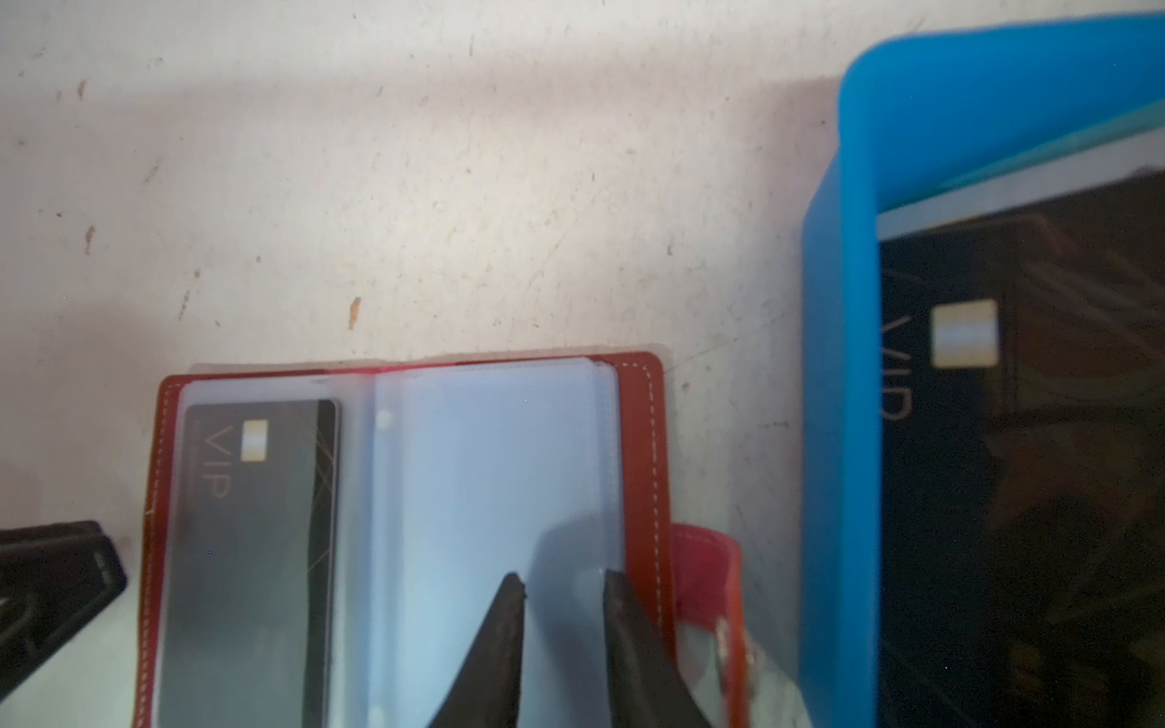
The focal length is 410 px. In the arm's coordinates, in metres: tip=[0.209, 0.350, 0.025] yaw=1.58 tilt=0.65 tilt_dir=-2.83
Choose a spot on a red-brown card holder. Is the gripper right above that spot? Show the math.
Red-brown card holder: pixel (642, 442)
Where the gripper would land: (562, 581)
Error right in the image ≈ 0.021 m
Error up in the image ≈ 0.032 m
Image right, in the arm's axes = (cos(yaw), sin(yaw)) = (cos(1.58), sin(1.58)) = (-0.009, 1.000)
Image up, in the arm's axes = (-sin(yaw), cos(yaw)) = (-1.000, -0.009)
Move = error right · image right + error up · image up = 0.021 · (-0.009, 1.000) + 0.032 · (-1.000, -0.009) = (-0.032, 0.021) m
Target = tip + move = (0.209, 0.350) + (-0.032, 0.021) = (0.177, 0.371) m
Distance to move = √((-0.032)² + 0.021²) = 0.038 m
Lined up (within 0.02 m)? 0.038 ≥ 0.02, so no
